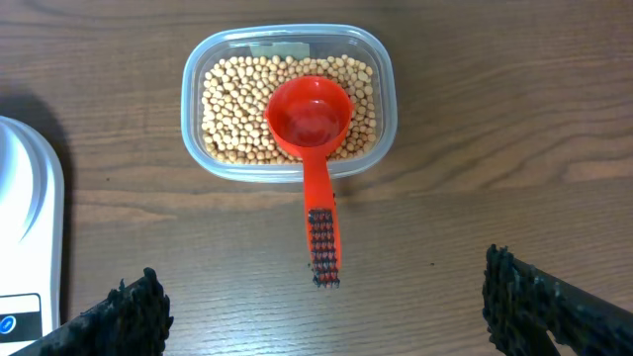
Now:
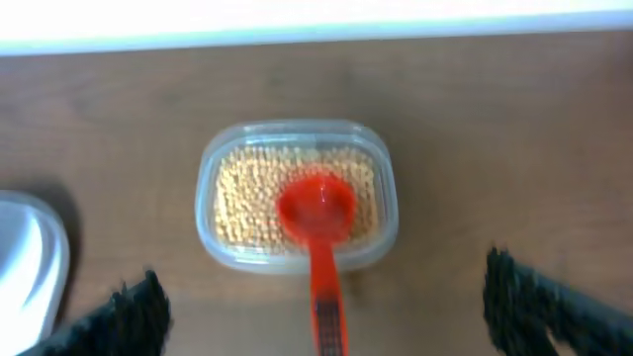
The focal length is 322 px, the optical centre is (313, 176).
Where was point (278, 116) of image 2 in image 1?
[263, 4]
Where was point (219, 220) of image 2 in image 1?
[205, 127]
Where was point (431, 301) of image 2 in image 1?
[426, 200]
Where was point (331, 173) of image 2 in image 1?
[325, 71]
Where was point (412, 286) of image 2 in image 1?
[409, 186]
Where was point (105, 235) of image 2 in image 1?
[94, 149]
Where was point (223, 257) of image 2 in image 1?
[213, 167]
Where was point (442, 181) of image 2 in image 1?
[447, 75]
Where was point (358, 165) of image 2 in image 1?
[355, 61]
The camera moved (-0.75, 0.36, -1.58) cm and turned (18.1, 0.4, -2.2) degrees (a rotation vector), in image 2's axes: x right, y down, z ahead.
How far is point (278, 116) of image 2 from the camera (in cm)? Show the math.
Match in image 1: (263, 4)
Lens distortion: small
Corrected for the turn = (263, 4) rotated by (-18.1, -0.4, 2.2) degrees = (270, 117)
Parallax in x = 270 - 278 = -8 px, too small to triangulate
Depth by eye ≈ 39.7 cm
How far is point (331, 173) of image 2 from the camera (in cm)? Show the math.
Match in image 1: (325, 71)
Lens distortion: small
Corrected for the turn = (325, 71) rotated by (-18.1, -0.4, 2.2) degrees = (324, 177)
Parallax in x = 324 - 331 = -7 px, too small to triangulate
Depth by eye ≈ 30.4 cm
